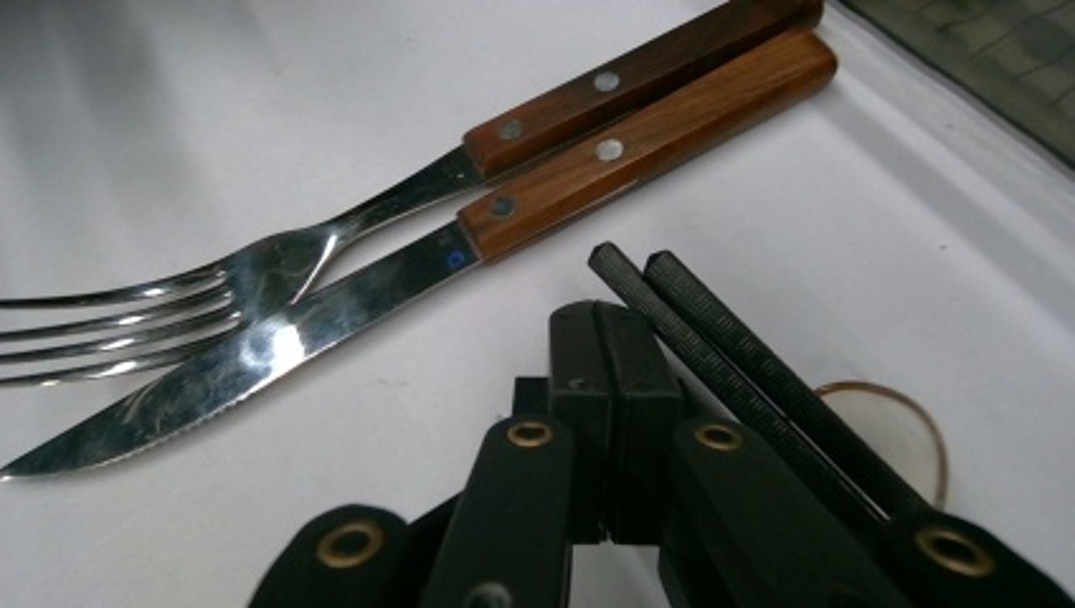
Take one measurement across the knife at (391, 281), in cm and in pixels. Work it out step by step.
Physical span ≈ 19.7 cm
Opposite edges: (34, 475), (826, 47)
Span in pixels = √((826 − 34)² + (475 − 47)²) = 900 px
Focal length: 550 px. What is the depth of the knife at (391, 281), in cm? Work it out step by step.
Distance = focal length × physical span / span in pixels = 550 × 19.7 / 900 = 12.0 cm
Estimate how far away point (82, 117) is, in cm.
16.1
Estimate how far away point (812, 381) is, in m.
0.11
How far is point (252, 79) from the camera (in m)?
0.16
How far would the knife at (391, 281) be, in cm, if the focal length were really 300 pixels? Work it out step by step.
Distance = focal length × physical span / span in pixels = 300 × 19.7 / 900 = 6.6 cm
